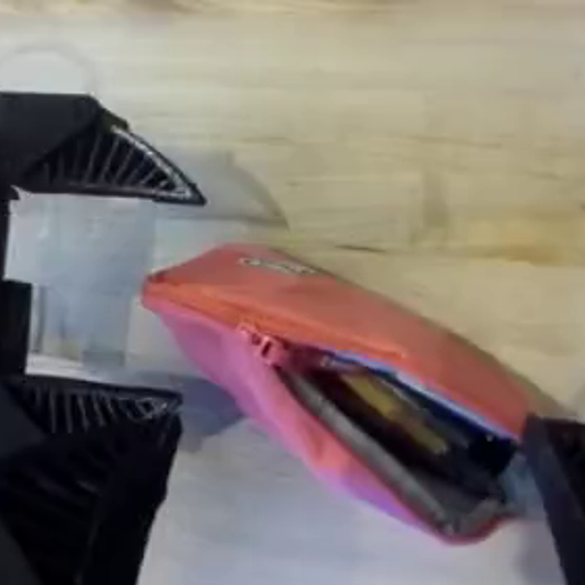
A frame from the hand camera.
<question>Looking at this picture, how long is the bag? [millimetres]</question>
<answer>198 mm</answer>
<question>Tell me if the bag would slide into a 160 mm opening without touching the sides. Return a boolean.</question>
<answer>True</answer>
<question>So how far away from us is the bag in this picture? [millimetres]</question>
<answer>372 mm</answer>
